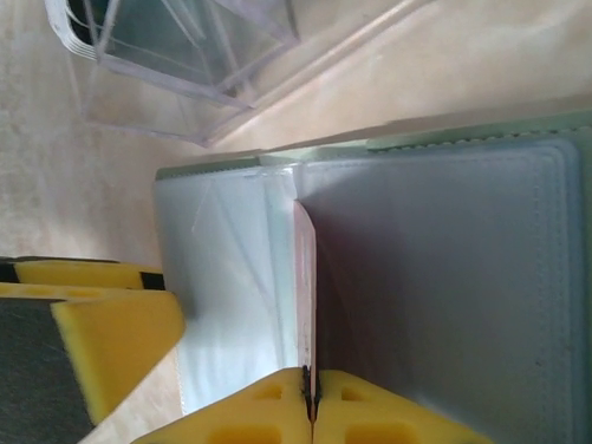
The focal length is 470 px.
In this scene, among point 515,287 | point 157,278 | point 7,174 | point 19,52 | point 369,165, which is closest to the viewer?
point 515,287

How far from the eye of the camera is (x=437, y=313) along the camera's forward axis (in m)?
0.096

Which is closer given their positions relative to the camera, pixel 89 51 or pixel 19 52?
pixel 89 51

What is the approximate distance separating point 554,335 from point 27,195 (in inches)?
14.33

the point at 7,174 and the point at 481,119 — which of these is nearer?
the point at 481,119

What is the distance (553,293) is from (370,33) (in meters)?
0.067

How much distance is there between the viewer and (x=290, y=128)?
129 mm

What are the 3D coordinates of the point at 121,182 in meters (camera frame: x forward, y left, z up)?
(0.218, 0.081, 0.018)

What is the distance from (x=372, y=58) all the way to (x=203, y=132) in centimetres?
7.5

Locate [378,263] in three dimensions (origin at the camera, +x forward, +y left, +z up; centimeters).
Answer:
(10.5, -1.9, -1.0)

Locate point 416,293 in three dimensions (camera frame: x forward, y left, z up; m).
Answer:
(0.099, -0.026, -0.015)

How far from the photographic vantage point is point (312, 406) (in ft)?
0.245

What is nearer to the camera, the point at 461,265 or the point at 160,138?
the point at 461,265

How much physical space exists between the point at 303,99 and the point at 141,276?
10.1 centimetres

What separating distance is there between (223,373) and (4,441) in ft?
0.209

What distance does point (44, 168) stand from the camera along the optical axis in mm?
305

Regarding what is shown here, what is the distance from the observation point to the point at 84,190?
256mm

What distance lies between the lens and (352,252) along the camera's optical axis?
11.1 centimetres

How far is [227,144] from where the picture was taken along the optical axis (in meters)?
0.152

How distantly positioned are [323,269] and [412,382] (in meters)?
0.034

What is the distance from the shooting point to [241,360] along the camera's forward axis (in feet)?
0.500

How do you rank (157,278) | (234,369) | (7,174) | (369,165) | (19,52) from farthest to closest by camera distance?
(7,174)
(19,52)
(157,278)
(234,369)
(369,165)

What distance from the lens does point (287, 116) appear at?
5.06 inches
